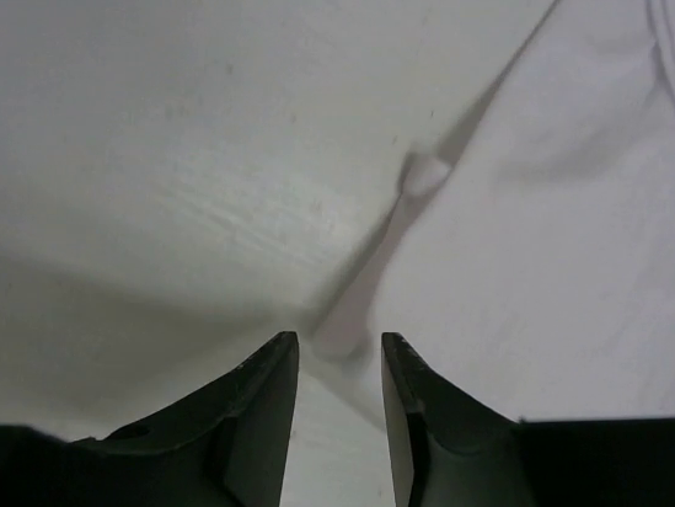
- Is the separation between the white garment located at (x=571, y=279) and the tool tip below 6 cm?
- no
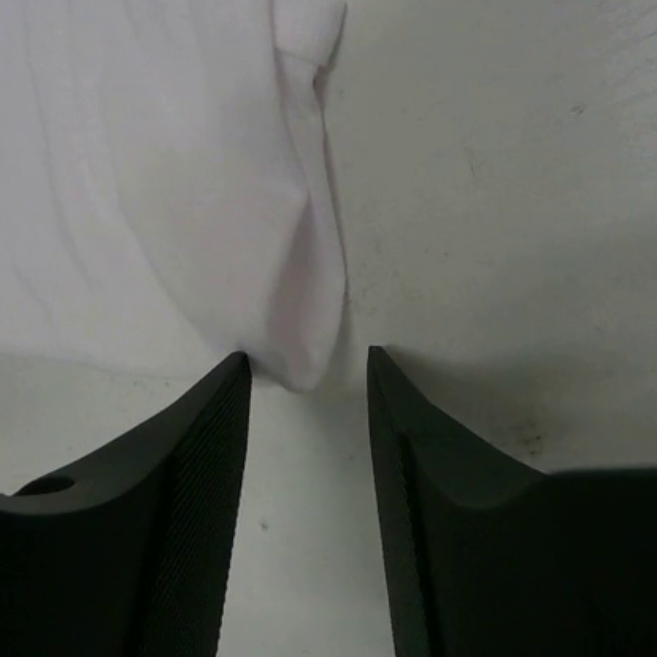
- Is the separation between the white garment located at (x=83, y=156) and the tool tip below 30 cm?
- yes
